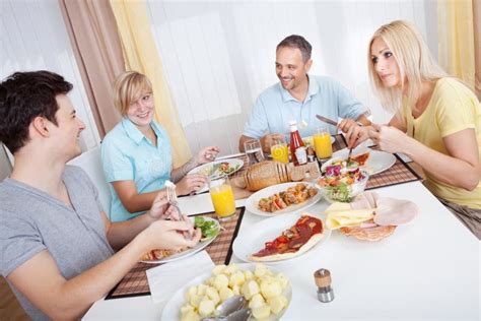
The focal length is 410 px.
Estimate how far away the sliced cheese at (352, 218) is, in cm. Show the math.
Endpoints: (325, 221), (374, 213)
Real span ≈ 13.1 cm
Span in pixels = √((374 - 325)² + (221 - 213)²) = 50 px
Depth = focal length · real span / span in pixels = 410 · 13.1 / 50 = 107.4 cm
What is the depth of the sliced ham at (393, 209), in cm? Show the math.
Endpoints: (375, 211), (418, 211)
Real span ≈ 11.2 cm
Span in pixels = 418 - 375 = 43 px
Depth = focal length · real span / span in pixels = 410 · 11.2 / 43 = 106.8 cm
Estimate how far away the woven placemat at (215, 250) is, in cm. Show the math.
Endpoints: (105, 298), (243, 207)
Real span ≈ 46.8 cm
Span in pixels = √((243 - 105)² + (298 - 207)²) = 165 px
Depth = focal length · real span / span in pixels = 410 · 46.8 / 165 = 116.3 cm
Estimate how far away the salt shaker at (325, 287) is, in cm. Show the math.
Endpoints: (321, 268), (326, 302)
Real span ≈ 7.1 cm
Span in pixels = √((326 - 321)² + (302 - 268)²) = 34 px
Depth = focal length · real span / span in pixels = 410 · 7.1 / 34 = 85.6 cm
